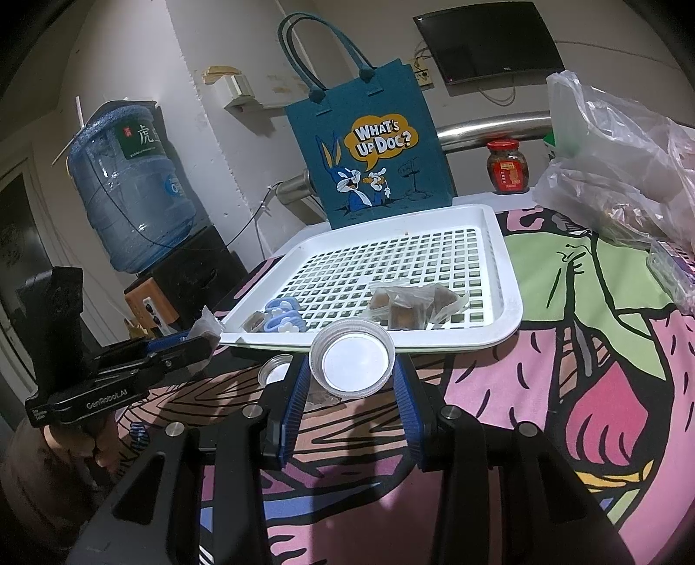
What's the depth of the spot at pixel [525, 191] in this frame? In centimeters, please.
The camera is 40.3 cm from the spot at pixel [525, 191].
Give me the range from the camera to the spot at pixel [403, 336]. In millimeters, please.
The camera is 175 mm from the spot at pixel [403, 336].
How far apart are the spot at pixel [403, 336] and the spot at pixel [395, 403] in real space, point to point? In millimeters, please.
Best guess: 49 mm.
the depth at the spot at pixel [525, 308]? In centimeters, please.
Somewhere near 19.3 cm.
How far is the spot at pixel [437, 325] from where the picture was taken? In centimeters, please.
20.7 cm.
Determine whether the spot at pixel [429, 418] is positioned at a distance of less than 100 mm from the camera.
yes
